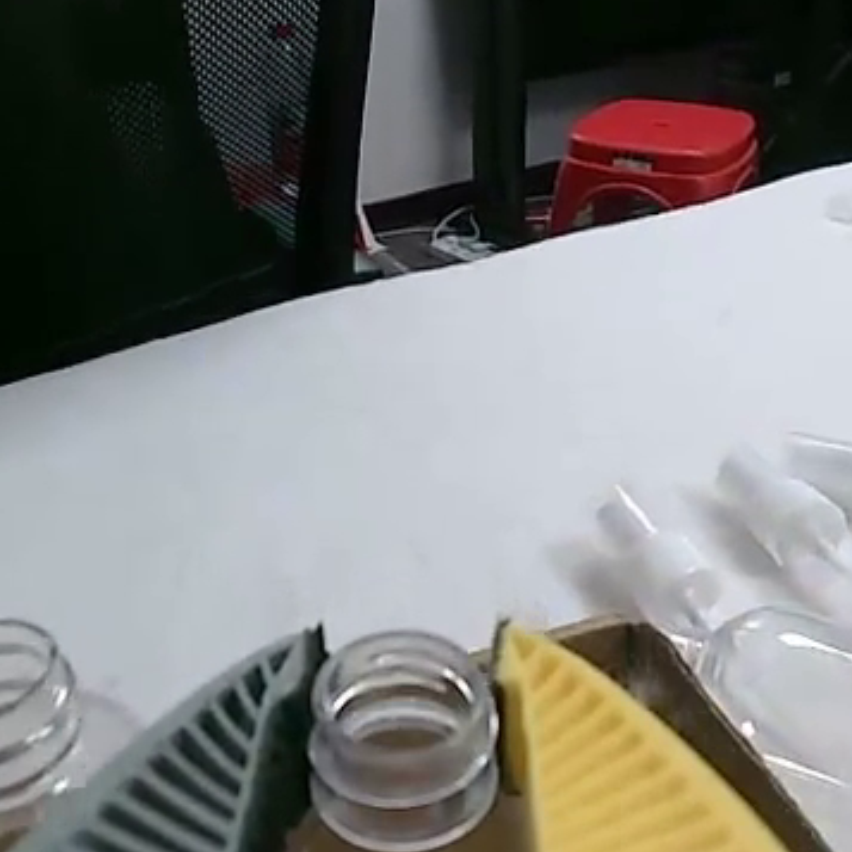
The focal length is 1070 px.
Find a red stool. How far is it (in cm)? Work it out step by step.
Position in the image: (676, 156)
Edges: (559, 173), (755, 131)
Apparent span = √((755 - 559)² + (173 - 131)²) = 200 px
True span ≈ 32.5 cm
Depth = focal length × true span / apparent span = 1070 × 32.5 / 200 = 173.9 cm
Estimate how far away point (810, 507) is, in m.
0.37
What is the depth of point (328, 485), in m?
0.39
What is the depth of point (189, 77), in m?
0.52
